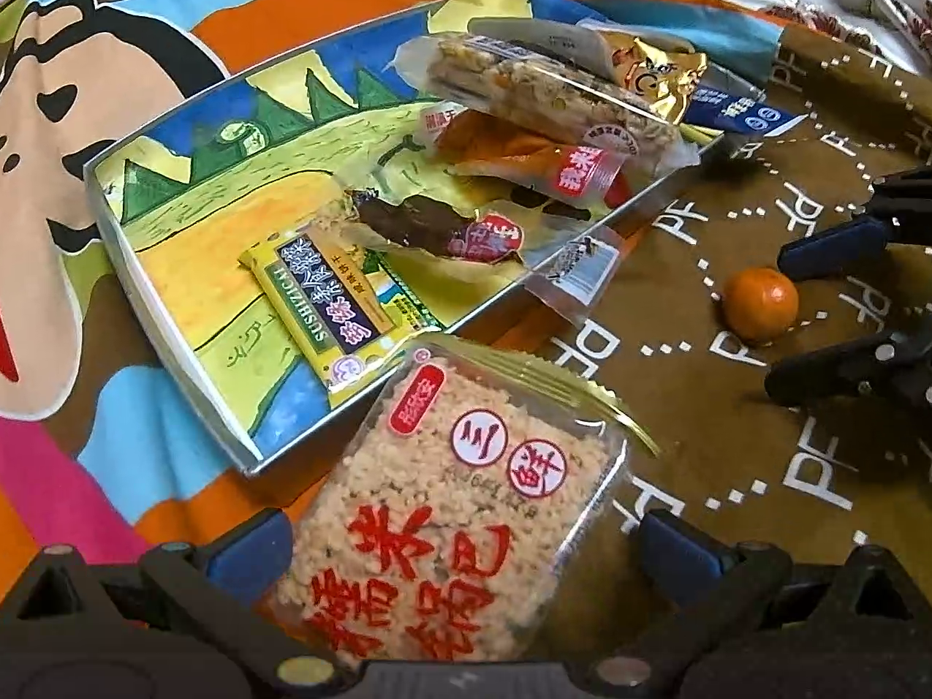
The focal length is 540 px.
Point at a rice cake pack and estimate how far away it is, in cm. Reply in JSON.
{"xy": [455, 519], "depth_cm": 14.1}
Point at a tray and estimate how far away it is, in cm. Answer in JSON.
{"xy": [169, 307], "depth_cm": 22.9}
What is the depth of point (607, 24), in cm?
28.8
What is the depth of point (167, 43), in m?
0.299
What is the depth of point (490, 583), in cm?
13.4
